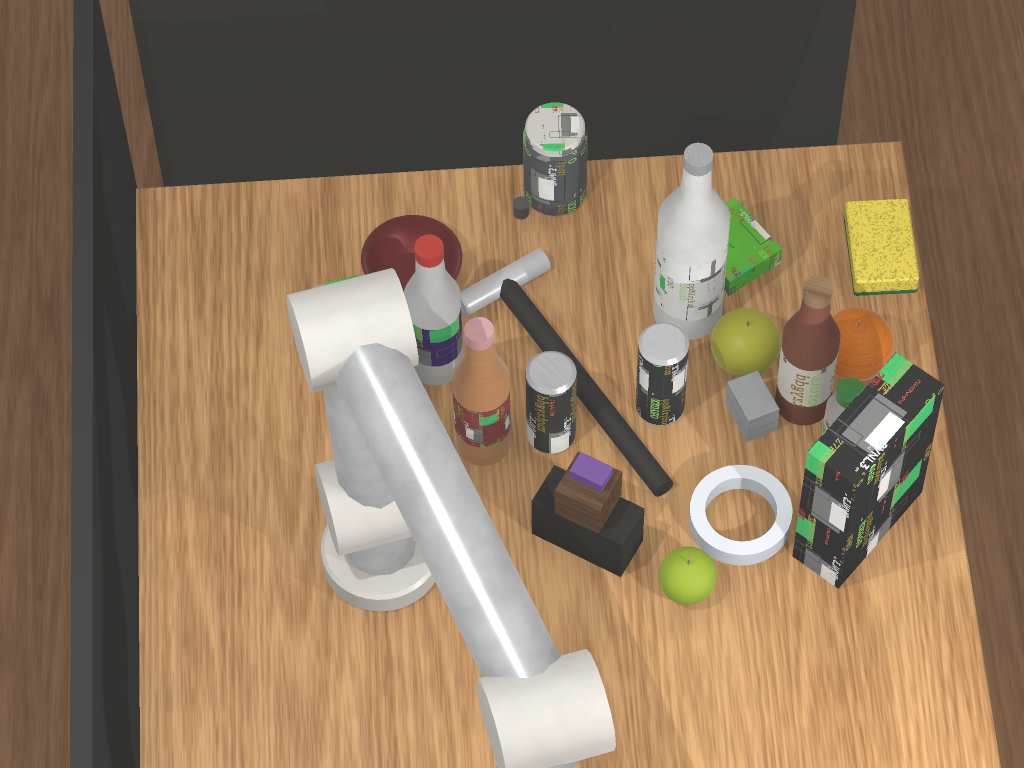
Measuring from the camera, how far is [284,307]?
3.464 meters

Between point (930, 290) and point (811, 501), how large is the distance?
57.64 inches

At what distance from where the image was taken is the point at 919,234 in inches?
182.46

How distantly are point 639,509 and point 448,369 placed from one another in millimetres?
286

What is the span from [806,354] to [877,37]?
5.445 ft

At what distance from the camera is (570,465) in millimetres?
3216

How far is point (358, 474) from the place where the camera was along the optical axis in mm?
3093

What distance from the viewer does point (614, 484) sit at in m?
3.204

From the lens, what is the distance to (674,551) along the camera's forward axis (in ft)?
10.667

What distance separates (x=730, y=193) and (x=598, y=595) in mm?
529

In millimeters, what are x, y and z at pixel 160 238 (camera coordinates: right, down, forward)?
(-394, -163, 3512)

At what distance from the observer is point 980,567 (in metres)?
4.353

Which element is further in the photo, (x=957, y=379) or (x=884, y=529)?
(x=957, y=379)

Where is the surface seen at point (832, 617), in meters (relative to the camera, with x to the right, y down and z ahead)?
(0.334, 0.243, 3.263)

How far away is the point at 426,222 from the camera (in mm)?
3477

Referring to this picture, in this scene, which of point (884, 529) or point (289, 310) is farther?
point (884, 529)

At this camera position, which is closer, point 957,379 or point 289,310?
point 289,310
